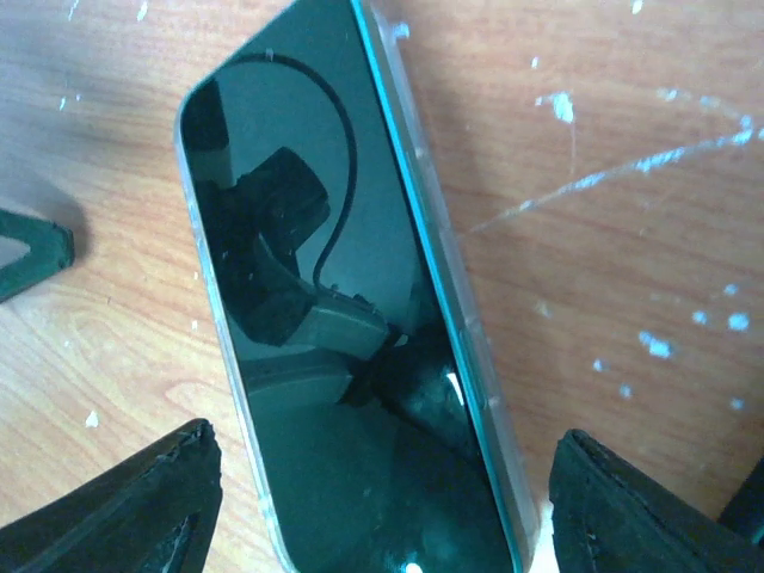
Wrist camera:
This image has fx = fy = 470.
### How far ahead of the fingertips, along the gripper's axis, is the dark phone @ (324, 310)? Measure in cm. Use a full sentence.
The approach depth from the fingertips to the dark phone @ (324, 310) is about 3.0 cm.

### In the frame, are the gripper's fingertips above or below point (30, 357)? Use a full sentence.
In the frame, the gripper's fingertips are below point (30, 357).

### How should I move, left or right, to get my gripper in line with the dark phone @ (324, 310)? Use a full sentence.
To grasp the dark phone @ (324, 310), the jaws have to slide left.

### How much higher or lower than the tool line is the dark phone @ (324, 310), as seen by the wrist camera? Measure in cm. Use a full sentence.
According to the wrist camera, the dark phone @ (324, 310) sits relative to the claw's center line at 1.3 cm up.

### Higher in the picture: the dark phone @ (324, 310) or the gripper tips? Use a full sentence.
The dark phone @ (324, 310) is higher in the picture.

